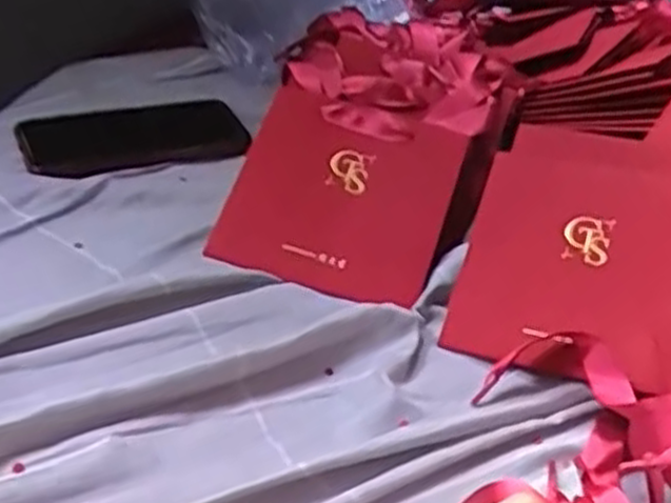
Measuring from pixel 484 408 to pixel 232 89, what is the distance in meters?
0.408

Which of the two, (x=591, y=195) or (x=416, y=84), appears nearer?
(x=591, y=195)

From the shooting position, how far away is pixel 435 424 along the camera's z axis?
16.66 inches

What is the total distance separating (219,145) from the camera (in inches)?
24.99

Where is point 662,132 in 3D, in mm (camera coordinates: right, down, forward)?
(207, -76, 516)

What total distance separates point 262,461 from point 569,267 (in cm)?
22.0

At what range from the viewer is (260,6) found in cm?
81.4

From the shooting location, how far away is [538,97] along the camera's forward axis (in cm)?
63.9

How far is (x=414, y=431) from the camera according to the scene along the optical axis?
0.415 m

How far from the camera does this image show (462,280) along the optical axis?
0.503 m

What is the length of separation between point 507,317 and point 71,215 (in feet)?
0.955

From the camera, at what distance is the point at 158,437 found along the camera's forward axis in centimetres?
41.0

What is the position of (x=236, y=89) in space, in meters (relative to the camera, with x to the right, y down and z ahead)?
(-0.088, -0.143, 0.734)

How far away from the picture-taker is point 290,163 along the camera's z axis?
0.546 metres

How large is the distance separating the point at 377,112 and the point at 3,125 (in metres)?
0.290

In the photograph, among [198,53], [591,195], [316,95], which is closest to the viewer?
[591,195]

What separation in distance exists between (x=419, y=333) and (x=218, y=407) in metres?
0.128

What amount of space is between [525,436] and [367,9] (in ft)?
1.774

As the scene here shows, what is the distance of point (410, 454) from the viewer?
40.3 centimetres

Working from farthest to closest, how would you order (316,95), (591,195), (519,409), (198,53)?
(198,53) > (316,95) > (591,195) > (519,409)

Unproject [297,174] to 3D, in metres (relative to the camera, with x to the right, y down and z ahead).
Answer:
(-0.025, -0.051, 0.543)

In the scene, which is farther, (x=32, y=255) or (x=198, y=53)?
(x=198, y=53)
